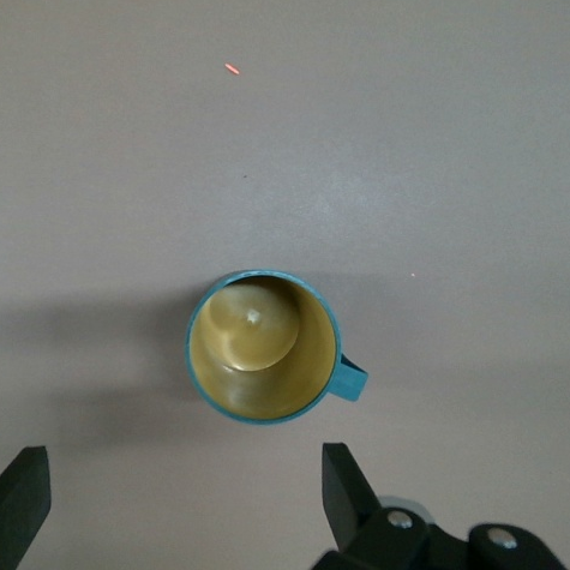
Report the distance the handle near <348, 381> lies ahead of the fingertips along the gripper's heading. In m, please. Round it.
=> 0.09 metres
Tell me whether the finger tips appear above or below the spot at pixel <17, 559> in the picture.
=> Above
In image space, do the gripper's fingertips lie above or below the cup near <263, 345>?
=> Below
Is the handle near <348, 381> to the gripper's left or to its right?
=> Right
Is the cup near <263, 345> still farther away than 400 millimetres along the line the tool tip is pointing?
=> No
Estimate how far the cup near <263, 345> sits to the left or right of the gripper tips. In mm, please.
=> Right by 46 millimetres
